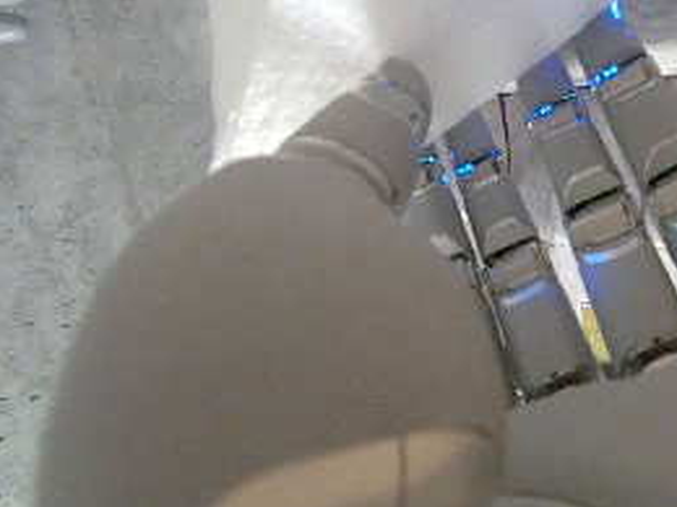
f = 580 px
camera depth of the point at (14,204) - 820 mm
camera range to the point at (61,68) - 825 mm
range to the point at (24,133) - 813 mm
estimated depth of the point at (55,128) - 834 mm
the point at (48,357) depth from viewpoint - 882 mm
